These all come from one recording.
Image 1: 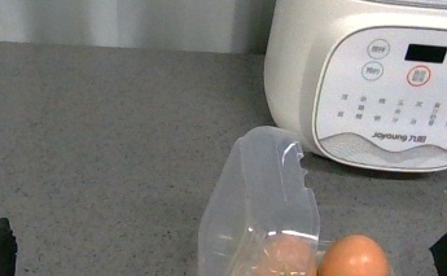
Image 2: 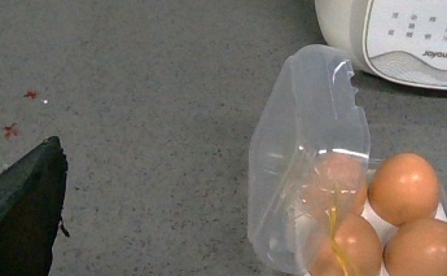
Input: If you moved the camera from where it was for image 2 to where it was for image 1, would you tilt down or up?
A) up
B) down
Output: A
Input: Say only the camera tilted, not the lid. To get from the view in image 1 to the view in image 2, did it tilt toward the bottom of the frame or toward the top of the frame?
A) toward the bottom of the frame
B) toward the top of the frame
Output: A
